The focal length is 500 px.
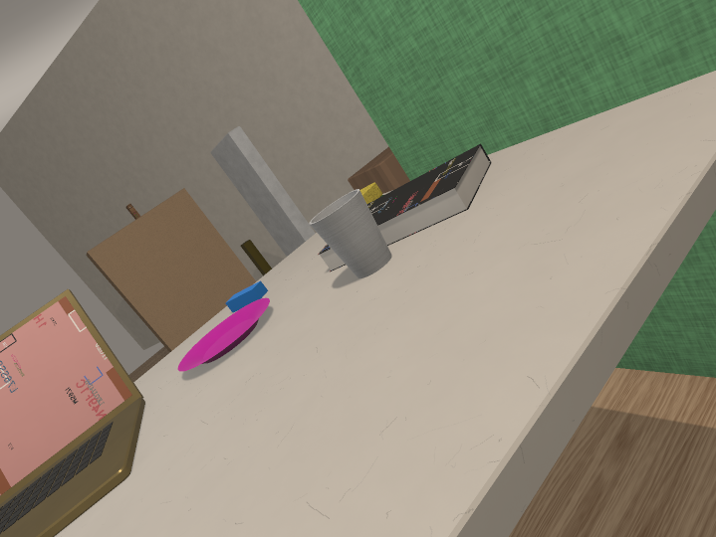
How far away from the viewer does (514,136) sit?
98.8 centimetres

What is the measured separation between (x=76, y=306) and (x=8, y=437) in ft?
0.67

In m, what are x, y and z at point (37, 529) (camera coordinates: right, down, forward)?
(-0.329, 0.268, 0.503)

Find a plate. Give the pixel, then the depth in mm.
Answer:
(224, 335), 779 mm

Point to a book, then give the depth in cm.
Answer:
(425, 200), 62.8 cm

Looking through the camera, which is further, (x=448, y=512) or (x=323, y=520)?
(x=323, y=520)

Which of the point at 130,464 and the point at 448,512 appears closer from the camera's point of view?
the point at 448,512

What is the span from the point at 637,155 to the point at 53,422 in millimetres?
809

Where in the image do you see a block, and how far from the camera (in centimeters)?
(246, 296), 87.8 centimeters

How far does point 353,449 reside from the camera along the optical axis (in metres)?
0.32

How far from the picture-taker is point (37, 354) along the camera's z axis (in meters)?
0.74

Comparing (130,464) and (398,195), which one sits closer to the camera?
(130,464)

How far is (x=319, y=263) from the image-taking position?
2.760 ft

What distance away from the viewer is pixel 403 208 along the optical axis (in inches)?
26.06

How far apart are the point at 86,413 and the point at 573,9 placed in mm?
950

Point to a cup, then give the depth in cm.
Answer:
[353,234], 59.1 cm

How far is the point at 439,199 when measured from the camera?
2.025 ft

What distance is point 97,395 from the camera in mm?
726

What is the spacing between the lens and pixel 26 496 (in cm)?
62.7

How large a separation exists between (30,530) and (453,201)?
59.1 cm

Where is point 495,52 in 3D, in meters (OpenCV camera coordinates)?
(0.247, -0.390, 0.903)
